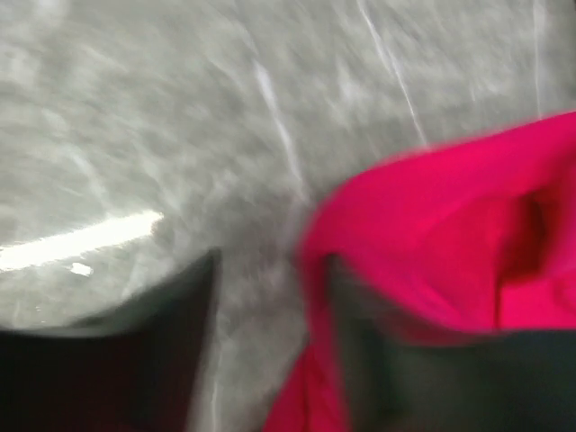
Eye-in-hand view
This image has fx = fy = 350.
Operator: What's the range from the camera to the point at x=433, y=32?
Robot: 28.6 centimetres.
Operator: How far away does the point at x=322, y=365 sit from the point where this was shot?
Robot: 23.8 centimetres.
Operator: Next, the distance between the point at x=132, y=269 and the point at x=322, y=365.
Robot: 13.9 centimetres.
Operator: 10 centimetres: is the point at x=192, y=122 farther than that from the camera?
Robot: Yes.
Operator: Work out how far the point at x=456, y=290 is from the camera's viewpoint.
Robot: 26.5 centimetres.
